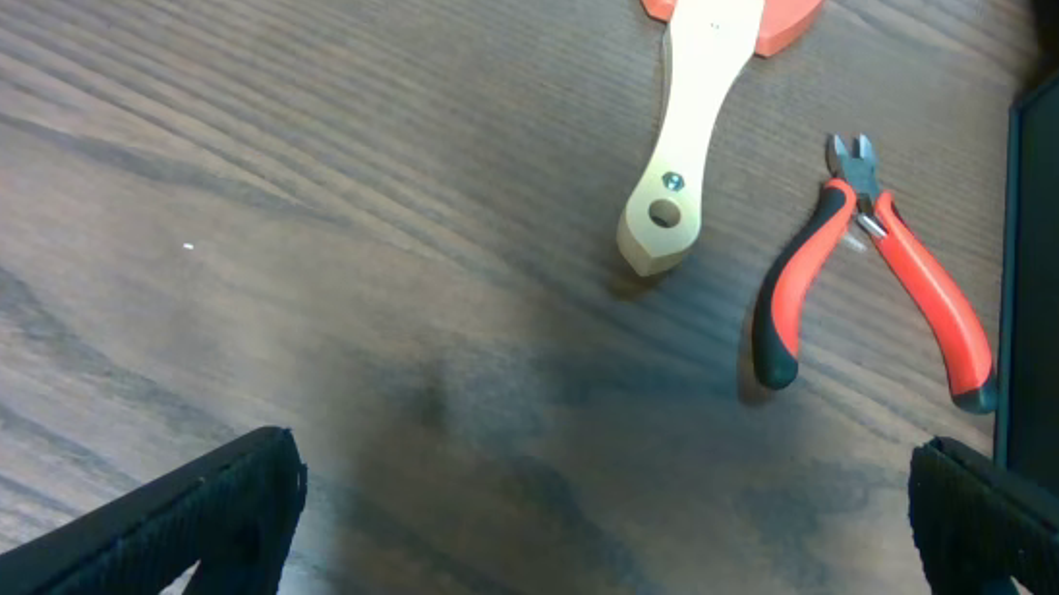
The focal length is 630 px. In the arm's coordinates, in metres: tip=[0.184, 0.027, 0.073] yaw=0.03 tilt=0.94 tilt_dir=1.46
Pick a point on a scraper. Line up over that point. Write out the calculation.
Scraper: at (686, 93)
Where the gripper would land: (547, 514)
Gap right in the image ~ 0.039 m
Gap up in the image ~ 0.137 m
Image right, in the arm's axes = (cos(yaw), sin(yaw)) = (cos(0.03), sin(0.03)) = (1.000, 0.030)
Image up, in the arm's axes = (-sin(yaw), cos(yaw)) = (-0.030, 1.000)
Move = gap right * image right + gap up * image up = 0.039 * (1.000, 0.030) + 0.137 * (-0.030, 1.000) = (0.035, 0.138) m
Target = tip + move = (0.184, 0.027) + (0.035, 0.138) = (0.219, 0.165) m
Distance to move = sqrt(0.035**2 + 0.138**2) = 0.142 m
Lined up before the move (within 0.02 m)? 0.142 >= 0.02, so no
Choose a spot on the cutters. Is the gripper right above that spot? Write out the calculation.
Cutters: at (915, 269)
Where the gripper would land: (547, 514)
Gap right in the image ~ 0.123 m
Gap up in the image ~ 0.081 m
Image right, in the arm's axes = (cos(yaw), sin(yaw)) = (cos(0.03), sin(0.03)) = (1.000, 0.030)
Image up, in the arm's axes = (-sin(yaw), cos(yaw)) = (-0.030, 1.000)
Move = gap right * image right + gap up * image up = 0.123 * (1.000, 0.030) + 0.081 * (-0.030, 1.000) = (0.121, 0.085) m
Target = tip + move = (0.184, 0.027) + (0.121, 0.085) = (0.305, 0.112) m
Distance to move = sqrt(0.121**2 + 0.085**2) = 0.148 m
Lined up (within 0.02 m)? 0.148 >= 0.02, so no
